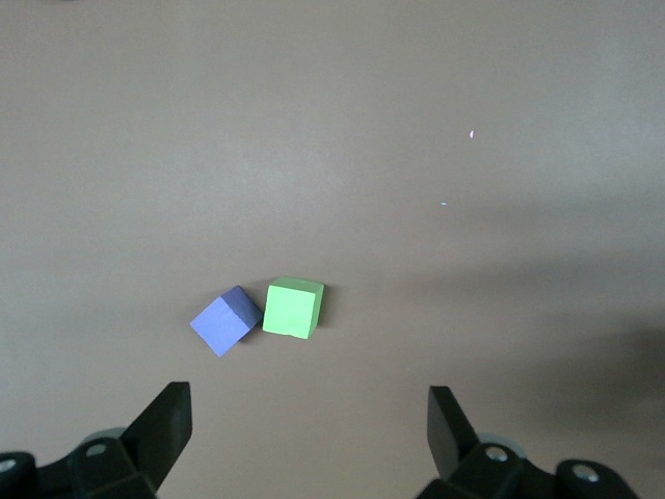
Point 101,162 sits 22.4 in from the camera.
As far as I can tell, point 478,257 is 20.5 in from the camera.
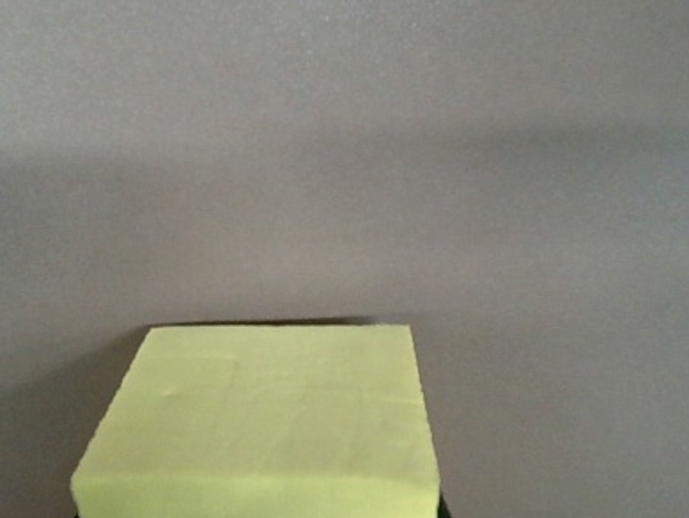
Point 112,31 sits 6.0 in from the camera.
As far as I can tell, point 108,313 is 6.7 in from the camera.
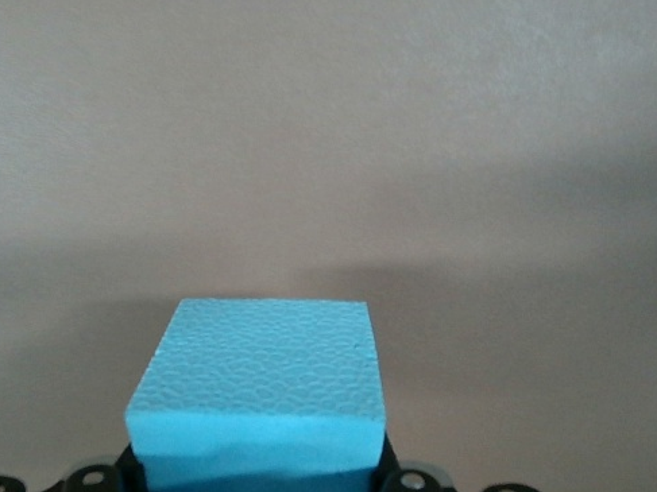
Point 480,143 sits 10.1 in from the camera.
As far as I can tell, point 139,278 is 9.9 in from the camera.
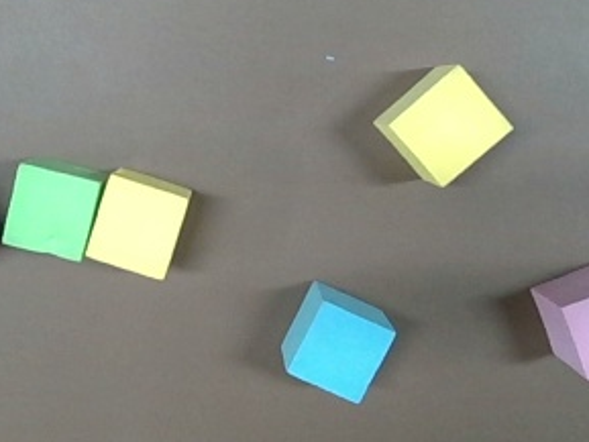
Point 255,198 sits 24.5 in from the camera.
As far as I can tell, point 388,210 is 24.9 in from the camera.
